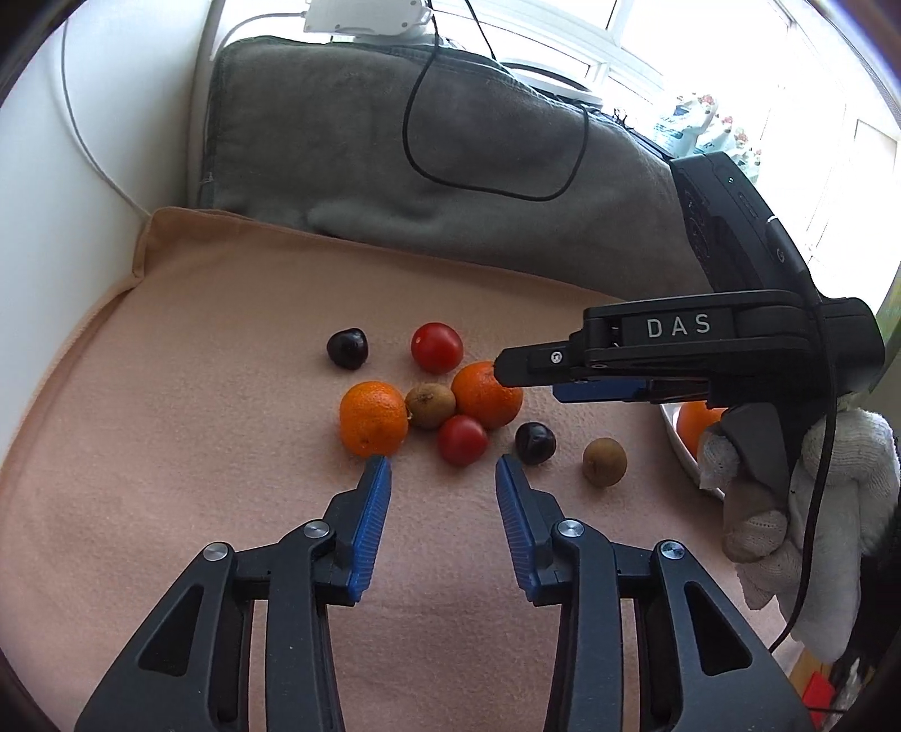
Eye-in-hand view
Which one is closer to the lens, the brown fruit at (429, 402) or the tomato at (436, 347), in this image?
Of the brown fruit at (429, 402) and the tomato at (436, 347), the lower depth value goes to the brown fruit.
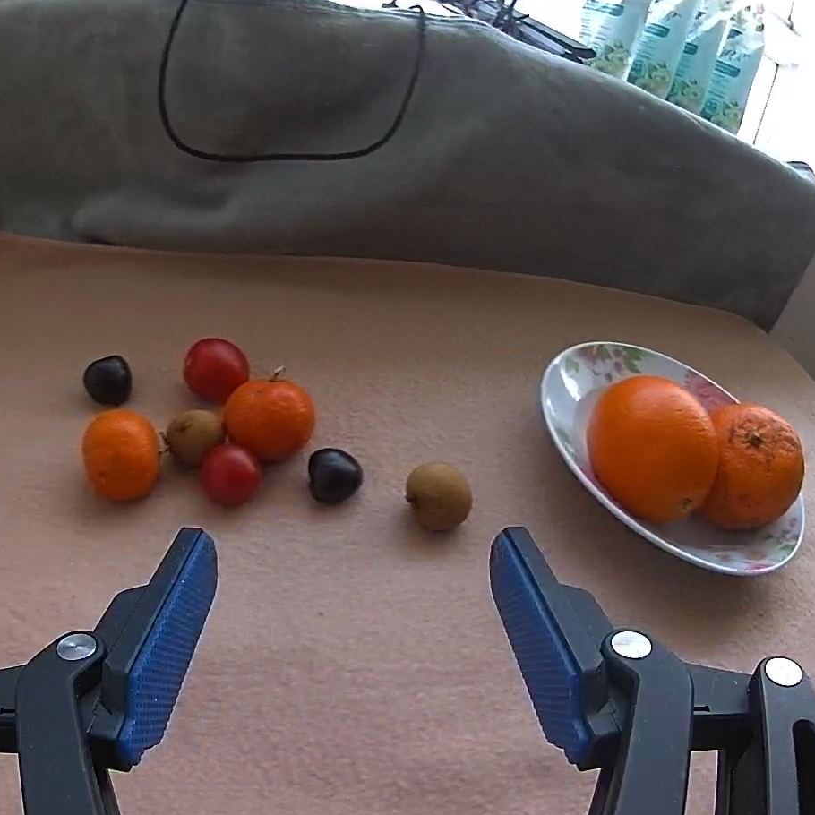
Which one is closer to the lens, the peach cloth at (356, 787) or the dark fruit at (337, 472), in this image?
Of the peach cloth at (356, 787) and the dark fruit at (337, 472), the lower depth value goes to the peach cloth.
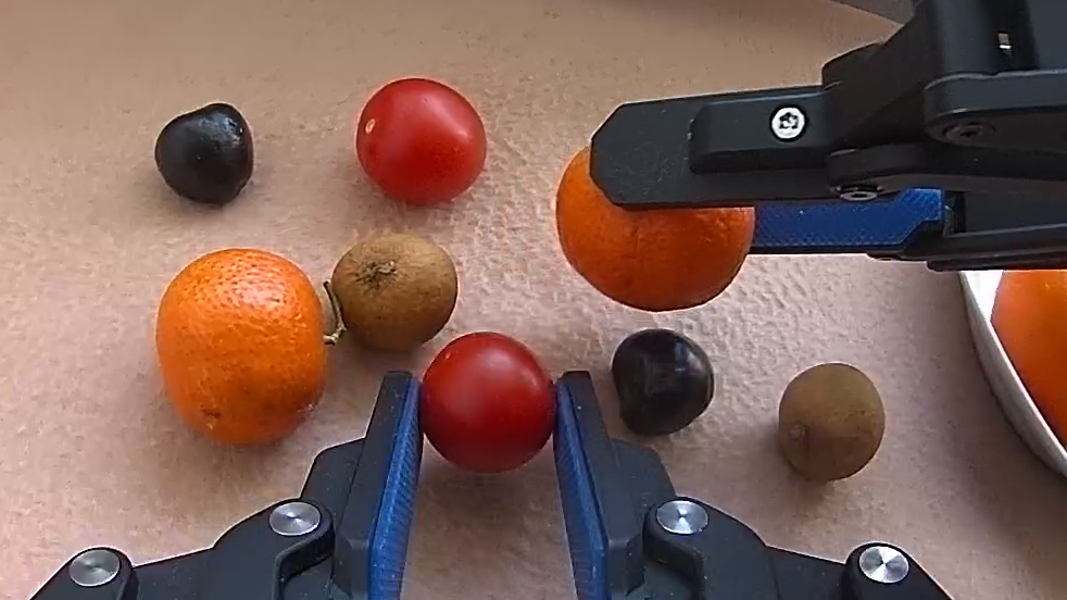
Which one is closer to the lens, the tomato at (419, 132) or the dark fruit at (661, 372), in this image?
Of the tomato at (419, 132) and the dark fruit at (661, 372), the lower depth value goes to the dark fruit.
